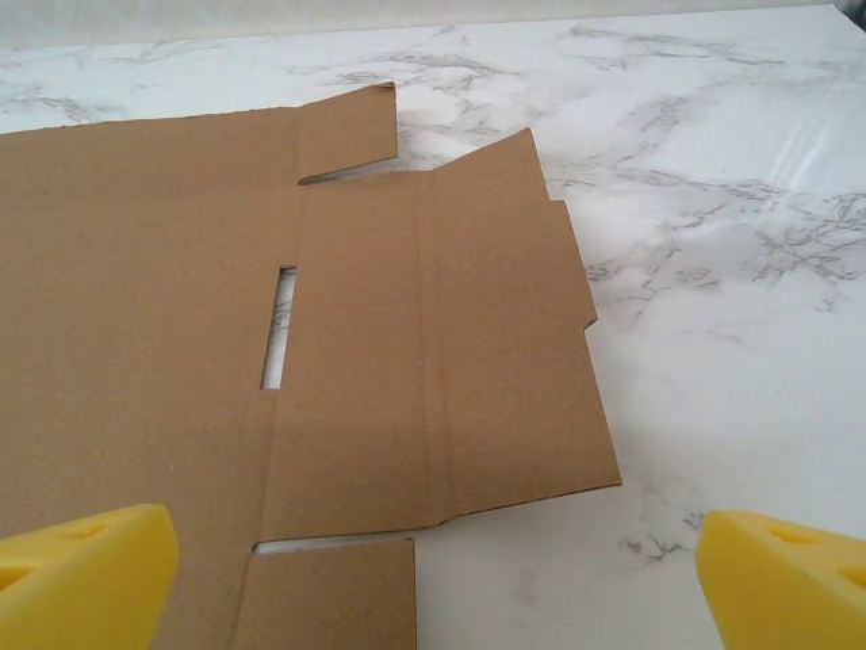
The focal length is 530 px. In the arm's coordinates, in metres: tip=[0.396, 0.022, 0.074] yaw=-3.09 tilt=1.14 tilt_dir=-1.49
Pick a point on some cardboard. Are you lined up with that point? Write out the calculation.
Cardboard: at (437, 400)
Spot straight below the gripper: (449, 616)
Error right in the picture ≈ -0.004 m
Error up in the picture ≈ 0.065 m
Picture right, in the arm's axes = (cos(yaw), sin(yaw)) = (cos(-3.09), sin(-3.09)) = (-0.999, -0.052)
Picture up, in the arm's axes = (-sin(yaw), cos(yaw)) = (0.052, -0.999)
Move = error right × picture right + error up × picture up = -0.004 × (-0.999, -0.052) + 0.065 × (0.052, -0.999) = (0.007, -0.065) m
Goal = tip + move = (0.396, 0.022) + (0.007, -0.065) = (0.403, -0.043) m
Distance to move = √(0.007² + (-0.065)²) = 0.065 m
Lined up (within 0.02 m)? 0.065 ≥ 0.02, so no
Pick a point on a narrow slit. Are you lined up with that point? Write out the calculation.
Narrow slit: at (275, 358)
Spot straight below the gripper: (449, 616)
Error right in the picture ≈ -0.063 m
Error up in the picture ≈ 0.084 m
Picture right, in the arm's axes = (cos(yaw), sin(yaw)) = (cos(-3.09), sin(-3.09)) = (-0.999, -0.052)
Picture up, in the arm's axes = (-sin(yaw), cos(yaw)) = (0.052, -0.999)
Move = error right × picture right + error up × picture up = -0.063 × (-0.999, -0.052) + 0.084 × (0.052, -0.999) = (0.067, -0.081) m
Goal = tip + move = (0.396, 0.022) + (0.067, -0.081) = (0.463, -0.059) m
Distance to move = √(0.067² + (-0.081)²) = 0.105 m
Lined up (within 0.02 m)? 0.105 ≥ 0.02, so no
